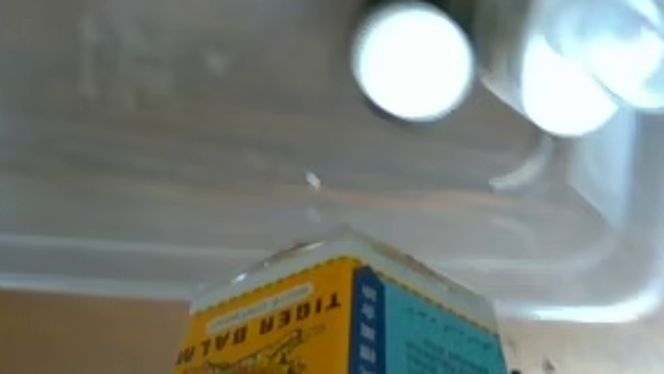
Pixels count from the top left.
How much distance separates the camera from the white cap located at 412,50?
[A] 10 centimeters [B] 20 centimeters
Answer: B
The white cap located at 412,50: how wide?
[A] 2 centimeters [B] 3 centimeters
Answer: B
